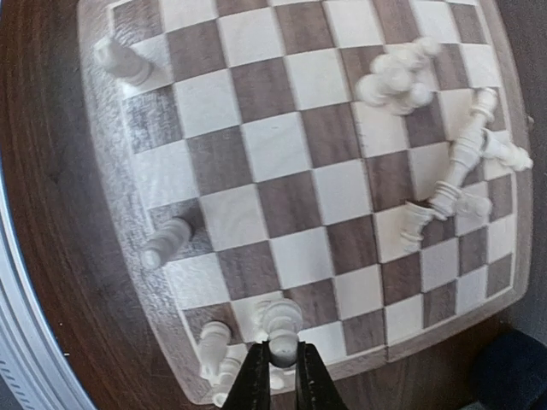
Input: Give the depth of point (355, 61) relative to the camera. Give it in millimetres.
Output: Its depth is about 139 mm.
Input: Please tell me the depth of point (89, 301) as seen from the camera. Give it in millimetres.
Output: Roughly 176 mm.
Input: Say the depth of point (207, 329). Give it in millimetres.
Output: Close to 151 mm.
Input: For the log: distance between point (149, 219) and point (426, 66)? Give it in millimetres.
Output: Close to 180 mm.
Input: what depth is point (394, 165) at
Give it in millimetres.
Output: Roughly 150 mm from the viewpoint.
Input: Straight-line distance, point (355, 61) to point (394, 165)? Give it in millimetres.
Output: About 60 mm, straight-line.
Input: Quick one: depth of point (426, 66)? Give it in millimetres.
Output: Point (426, 66) sits about 143 mm away.
